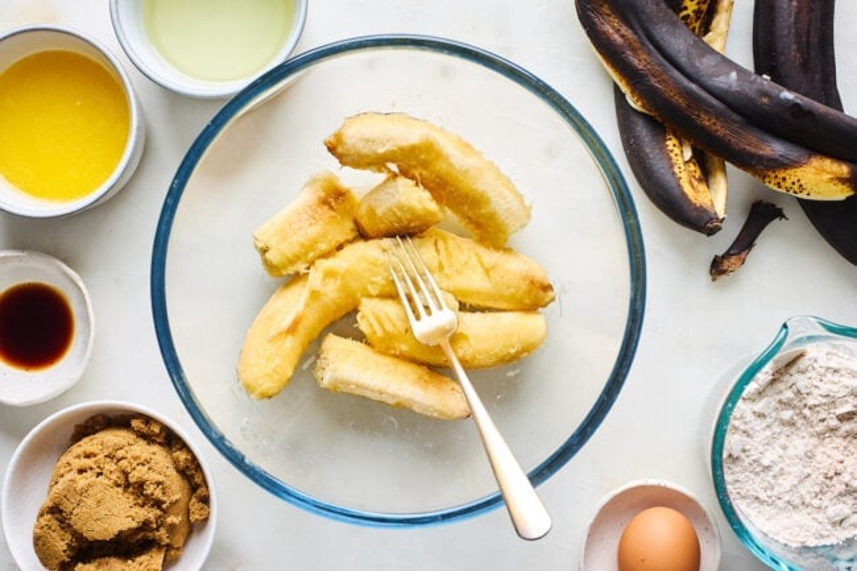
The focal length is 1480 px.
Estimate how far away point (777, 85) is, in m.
0.846
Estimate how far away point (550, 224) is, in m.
0.829
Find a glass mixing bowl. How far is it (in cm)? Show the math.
Location: (368, 431)
Opposite edges: (158, 340), (637, 222)
Size in the image = √((637 − 158)² + (340 − 222)²) = 493 px
Actual size ≈ 27.5 cm
Depth = focal length × actual size ÷ size in the image = 1480 × 27.5 ÷ 493 = 82.6 cm
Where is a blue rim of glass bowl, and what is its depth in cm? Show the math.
Location: (522, 82)
Opposite edges: (158, 339), (633, 209)
Size in the image = √((633 − 158)² + (339 − 209)²) = 492 px
Actual size ≈ 26.8 cm
Depth = focal length × actual size ÷ size in the image = 1480 × 26.8 ÷ 492 = 80.6 cm
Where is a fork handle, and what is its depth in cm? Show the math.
Location: (502, 462)
Opposite edges: (444, 340), (539, 536)
Size in the image = √((539 − 444)² + (536 − 340)²) = 218 px
Actual size ≈ 11.0 cm
Depth = focal length × actual size ÷ size in the image = 1480 × 11.0 ÷ 218 = 74.7 cm
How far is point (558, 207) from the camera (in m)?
0.831
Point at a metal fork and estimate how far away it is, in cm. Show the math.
Location: (438, 334)
Opposite edges: (393, 239), (541, 537)
Size in the image = √((541 − 393)² + (537 − 239)²) = 333 px
Actual size ≈ 17.4 cm
Depth = focal length × actual size ÷ size in the image = 1480 × 17.4 ÷ 333 = 77.3 cm
